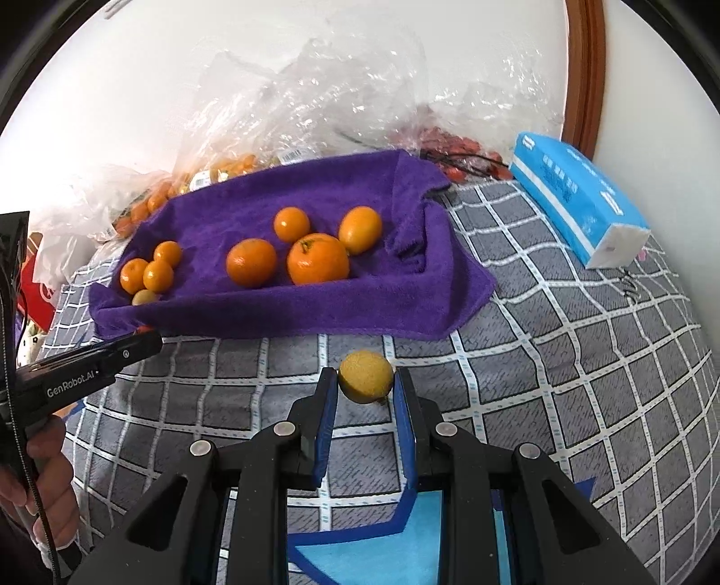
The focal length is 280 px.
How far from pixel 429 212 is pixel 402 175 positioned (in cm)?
8.2

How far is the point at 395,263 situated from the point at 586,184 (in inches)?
7.36

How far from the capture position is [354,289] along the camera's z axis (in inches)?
6.21

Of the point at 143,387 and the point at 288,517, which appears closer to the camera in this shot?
the point at 288,517

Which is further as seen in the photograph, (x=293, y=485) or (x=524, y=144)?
(x=524, y=144)

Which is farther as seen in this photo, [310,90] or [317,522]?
[310,90]

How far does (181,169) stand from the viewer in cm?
34.5

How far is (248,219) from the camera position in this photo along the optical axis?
0.28 m

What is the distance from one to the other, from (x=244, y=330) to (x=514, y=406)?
178 mm

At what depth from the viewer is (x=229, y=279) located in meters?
0.22

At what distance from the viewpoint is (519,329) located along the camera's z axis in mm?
158

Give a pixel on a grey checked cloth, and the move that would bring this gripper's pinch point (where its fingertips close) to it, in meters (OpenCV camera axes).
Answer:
[585,360], offset (0.140, -0.002, 0.005)

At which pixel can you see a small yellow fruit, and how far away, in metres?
[366,376], 0.112 metres

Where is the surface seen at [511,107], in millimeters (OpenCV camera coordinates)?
(204, -278, 274)

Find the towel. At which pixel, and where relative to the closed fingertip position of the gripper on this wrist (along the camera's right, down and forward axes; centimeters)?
[315, 311], offset (-3.1, -3.3, 3.8)

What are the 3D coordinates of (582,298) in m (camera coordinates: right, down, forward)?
(0.163, -0.006, 0.163)

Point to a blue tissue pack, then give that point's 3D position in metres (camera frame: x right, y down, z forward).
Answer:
(576, 198), at (0.179, -0.091, 0.172)

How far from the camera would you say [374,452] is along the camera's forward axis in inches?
5.13

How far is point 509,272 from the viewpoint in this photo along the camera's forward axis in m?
0.20

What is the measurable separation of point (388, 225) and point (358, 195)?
71 millimetres

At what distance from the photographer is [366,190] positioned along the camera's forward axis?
0.934ft
